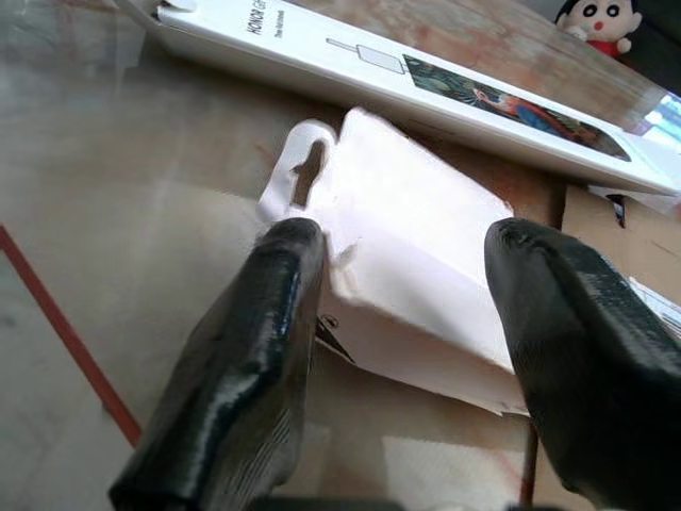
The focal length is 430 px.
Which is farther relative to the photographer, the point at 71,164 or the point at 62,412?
the point at 71,164

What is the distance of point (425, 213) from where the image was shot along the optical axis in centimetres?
14.1

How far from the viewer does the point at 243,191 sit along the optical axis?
0.444ft

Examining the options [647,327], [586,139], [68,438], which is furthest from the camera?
[586,139]

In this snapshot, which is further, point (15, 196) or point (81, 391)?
point (15, 196)

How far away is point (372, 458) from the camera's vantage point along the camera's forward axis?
3.74 inches

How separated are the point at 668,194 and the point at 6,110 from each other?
0.866 ft

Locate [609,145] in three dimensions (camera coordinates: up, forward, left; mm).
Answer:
(52, 200, -127)

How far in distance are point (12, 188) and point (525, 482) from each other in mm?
147

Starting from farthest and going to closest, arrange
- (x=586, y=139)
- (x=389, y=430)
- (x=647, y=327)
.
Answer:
(x=586, y=139) > (x=389, y=430) > (x=647, y=327)

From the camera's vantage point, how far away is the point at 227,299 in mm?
64

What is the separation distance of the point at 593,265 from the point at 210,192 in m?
0.104

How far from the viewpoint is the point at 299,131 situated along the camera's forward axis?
140 millimetres

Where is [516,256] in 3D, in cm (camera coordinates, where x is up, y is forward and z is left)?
(0.0, 8.3, -3.4)

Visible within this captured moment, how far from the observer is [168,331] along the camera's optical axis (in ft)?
0.319

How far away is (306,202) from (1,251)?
7.6cm

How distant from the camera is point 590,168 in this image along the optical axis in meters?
0.183

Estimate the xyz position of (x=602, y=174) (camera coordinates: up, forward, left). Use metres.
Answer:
(0.036, 0.187, -0.115)

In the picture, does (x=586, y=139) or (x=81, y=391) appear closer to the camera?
(x=81, y=391)

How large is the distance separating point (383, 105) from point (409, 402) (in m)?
0.106

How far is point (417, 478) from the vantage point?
9.5cm

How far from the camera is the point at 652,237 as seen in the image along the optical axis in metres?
0.210

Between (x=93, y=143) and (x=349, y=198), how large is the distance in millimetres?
79
